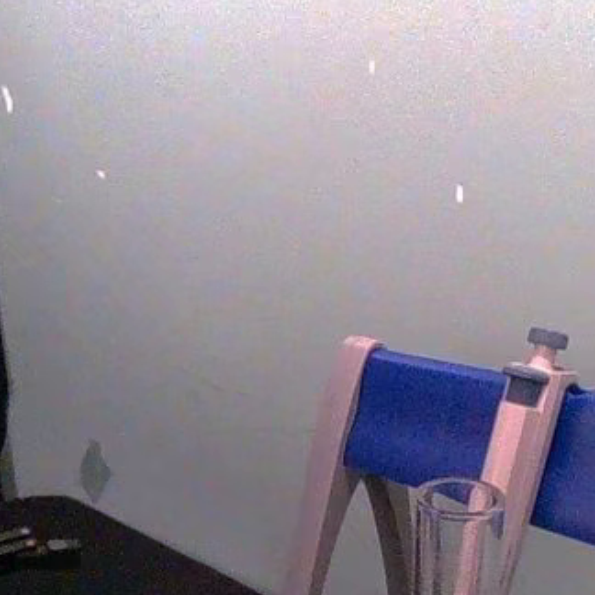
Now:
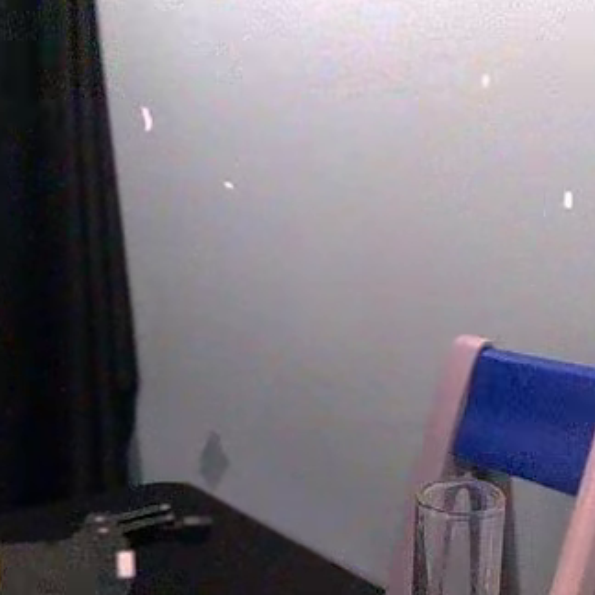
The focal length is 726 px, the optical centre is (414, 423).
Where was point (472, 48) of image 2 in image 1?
[357, 34]
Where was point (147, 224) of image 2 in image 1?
[11, 216]
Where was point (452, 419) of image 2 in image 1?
[341, 426]
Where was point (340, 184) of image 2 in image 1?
[221, 175]
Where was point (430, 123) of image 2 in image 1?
[315, 112]
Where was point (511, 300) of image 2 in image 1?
[403, 298]
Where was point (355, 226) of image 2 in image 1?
[238, 220]
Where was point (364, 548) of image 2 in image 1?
[257, 560]
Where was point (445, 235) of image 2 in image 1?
[333, 231]
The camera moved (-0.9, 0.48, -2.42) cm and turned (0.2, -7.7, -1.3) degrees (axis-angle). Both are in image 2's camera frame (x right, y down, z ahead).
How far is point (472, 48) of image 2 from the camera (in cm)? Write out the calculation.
Match in image 1: (357, 34)
Lens distortion: small
With the camera's turn undone = (357, 34) rotated by (-0.2, 7.7, 1.3) degrees = (464, 37)
Shift in y = 37 - 48 = -11 px
Pixels from centre = 37 - 423 = -386 px
Depth = (focal length * move down - pixels from centre * move ahead) / shift = (726 * 0.48 - (-386) * (-2.42)) / (-11) = (348.48 - 934.12) / (-11) = -585.64 / (-11) = 53.2 cm
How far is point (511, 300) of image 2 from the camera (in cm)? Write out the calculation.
Match in image 1: (403, 298)
Lens distortion: small
With the camera's turn undone = (403, 298) rotated by (-0.2, 7.7, 1.3) degrees = (504, 301)
Shift in x = 504 - 511 = -7 px, too small to triangulate
Depth ~ 53.8 cm
